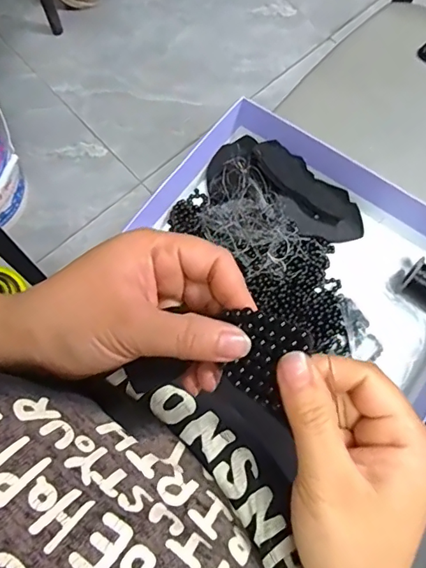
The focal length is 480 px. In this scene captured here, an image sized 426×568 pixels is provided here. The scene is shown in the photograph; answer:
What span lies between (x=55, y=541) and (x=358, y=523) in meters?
0.119

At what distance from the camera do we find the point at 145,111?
3.589 ft

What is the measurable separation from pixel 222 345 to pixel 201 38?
1120mm

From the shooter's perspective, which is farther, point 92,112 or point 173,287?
point 92,112

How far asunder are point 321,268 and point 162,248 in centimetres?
26.6

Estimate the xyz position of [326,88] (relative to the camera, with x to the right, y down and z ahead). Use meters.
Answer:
(0.147, -0.254, 0.624)

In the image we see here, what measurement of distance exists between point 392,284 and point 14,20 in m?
1.130

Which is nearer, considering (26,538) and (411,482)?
(26,538)

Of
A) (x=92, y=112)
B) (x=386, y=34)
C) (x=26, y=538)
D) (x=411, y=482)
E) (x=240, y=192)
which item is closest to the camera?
(x=26, y=538)

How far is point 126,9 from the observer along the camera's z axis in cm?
117.4

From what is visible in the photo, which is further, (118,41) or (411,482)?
(118,41)

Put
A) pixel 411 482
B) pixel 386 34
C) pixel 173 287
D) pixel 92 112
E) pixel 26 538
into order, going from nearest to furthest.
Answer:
pixel 26 538
pixel 411 482
pixel 173 287
pixel 386 34
pixel 92 112

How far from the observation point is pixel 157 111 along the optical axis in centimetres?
108.8

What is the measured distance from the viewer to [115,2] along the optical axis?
1.178m

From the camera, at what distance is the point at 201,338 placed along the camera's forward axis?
21.0 cm

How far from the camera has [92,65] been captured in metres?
1.138

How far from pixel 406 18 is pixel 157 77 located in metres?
0.635

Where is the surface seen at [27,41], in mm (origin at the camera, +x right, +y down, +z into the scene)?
(-445, -583, 1149)

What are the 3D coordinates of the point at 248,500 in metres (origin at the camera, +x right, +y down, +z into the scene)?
(0.020, 0.122, 0.268)

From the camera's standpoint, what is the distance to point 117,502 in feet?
0.653

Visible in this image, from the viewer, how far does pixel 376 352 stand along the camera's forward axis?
0.442 meters

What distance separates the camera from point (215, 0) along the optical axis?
1.181 metres

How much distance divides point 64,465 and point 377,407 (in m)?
0.138
